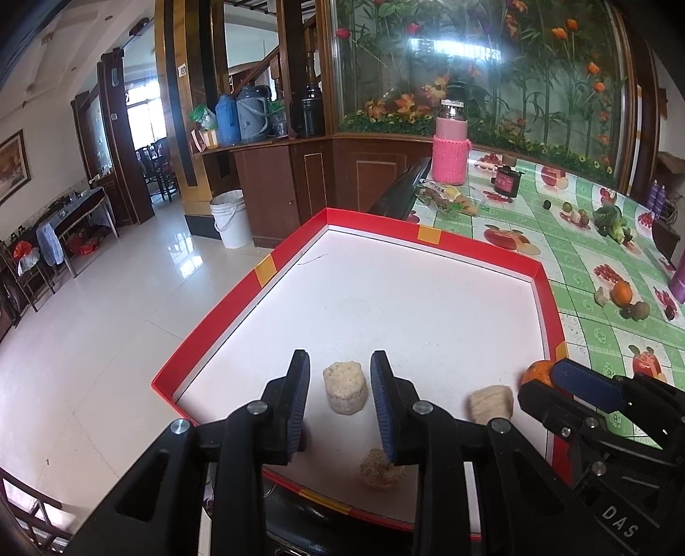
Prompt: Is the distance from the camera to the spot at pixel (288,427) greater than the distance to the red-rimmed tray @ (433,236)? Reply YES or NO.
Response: NO

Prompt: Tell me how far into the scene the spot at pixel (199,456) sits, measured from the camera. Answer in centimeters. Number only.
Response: 5.7

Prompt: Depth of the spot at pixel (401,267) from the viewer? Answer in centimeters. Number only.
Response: 26.0

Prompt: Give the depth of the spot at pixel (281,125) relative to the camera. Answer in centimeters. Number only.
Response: 132.5

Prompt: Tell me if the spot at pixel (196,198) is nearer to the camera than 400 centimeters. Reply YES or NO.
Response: YES

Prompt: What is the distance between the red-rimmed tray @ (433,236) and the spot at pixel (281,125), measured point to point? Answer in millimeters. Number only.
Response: 1468

